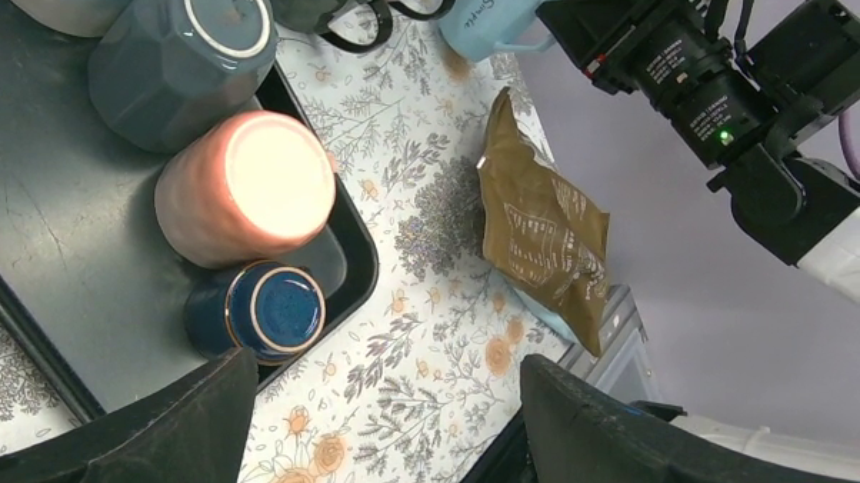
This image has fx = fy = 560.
Suppose the image were accidentally flipped top-to-bottom. On which side of centre would the black tray at column 52, row 229 then be, right or left?
Answer:
Left.
Scanning the image from left to right, would you reach the small dark blue mug at column 265, row 307 after or before the gripper?
Answer:
Before.
If an object sitting exactly at the photo's centre swapped places with the black tray at column 52, row 229, which way would that object move, right or left?
Answer:
Left.
Could a small rightward step, from the camera's view, help line the gripper up with the pink mug at column 249, row 193?
Answer:
No.
